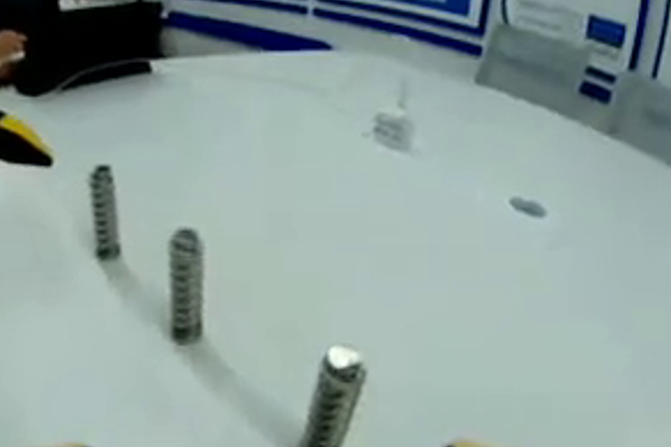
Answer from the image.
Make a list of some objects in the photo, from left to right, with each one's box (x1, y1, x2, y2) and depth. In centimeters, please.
silver metal spring: [90, 166, 120, 260], 26.3 cm
silver metal spring: [168, 228, 203, 343], 21.0 cm
small white plastic object: [371, 78, 415, 152], 49.8 cm
grey chair: [475, 25, 606, 127], 163.8 cm

